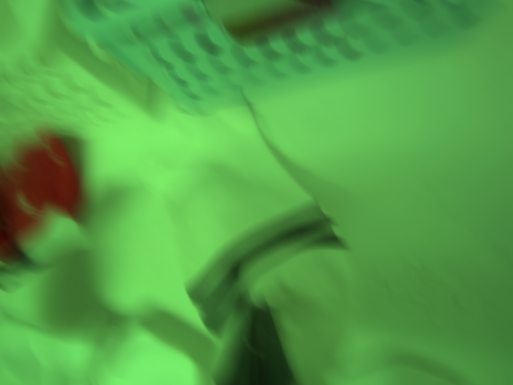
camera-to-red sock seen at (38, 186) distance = 0.18 metres
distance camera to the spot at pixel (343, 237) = 0.13 metres
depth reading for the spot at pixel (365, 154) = 0.14 metres
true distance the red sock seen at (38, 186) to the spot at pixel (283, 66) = 0.21 metres
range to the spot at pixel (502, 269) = 0.11 metres
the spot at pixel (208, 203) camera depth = 0.15 metres
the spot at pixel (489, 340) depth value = 0.11 metres
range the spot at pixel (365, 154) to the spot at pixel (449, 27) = 0.08 metres
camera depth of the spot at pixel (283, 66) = 0.13 metres
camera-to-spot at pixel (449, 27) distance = 0.12 metres
